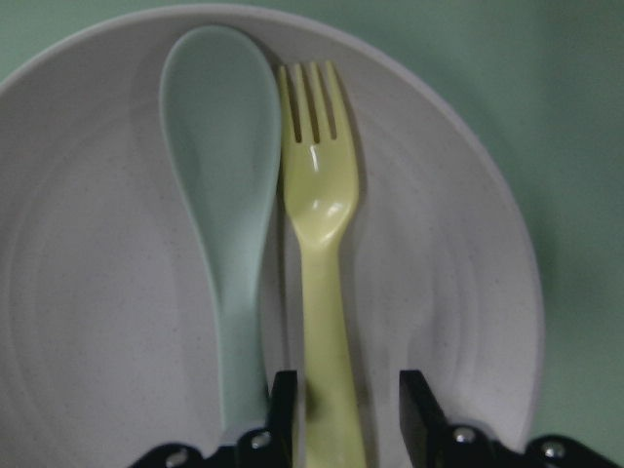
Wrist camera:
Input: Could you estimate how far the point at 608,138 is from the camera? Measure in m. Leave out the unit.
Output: 0.152
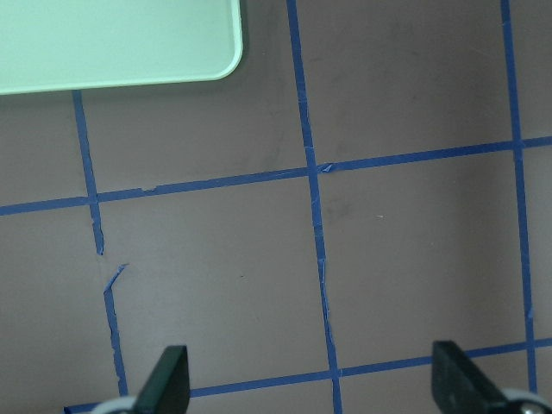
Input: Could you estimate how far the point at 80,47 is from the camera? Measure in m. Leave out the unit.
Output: 0.424
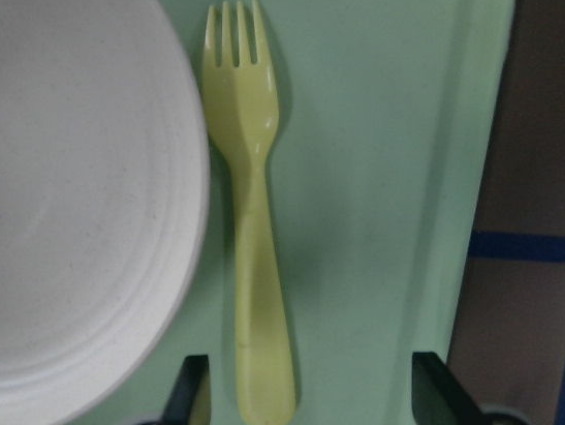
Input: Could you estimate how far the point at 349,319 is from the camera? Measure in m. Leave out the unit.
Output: 0.183
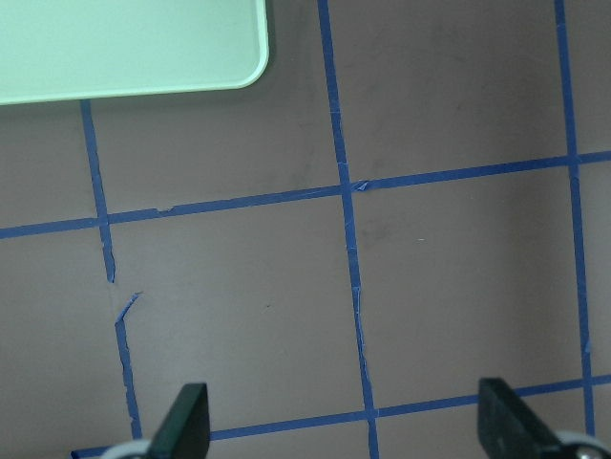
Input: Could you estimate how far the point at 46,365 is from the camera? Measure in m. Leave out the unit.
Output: 0.450
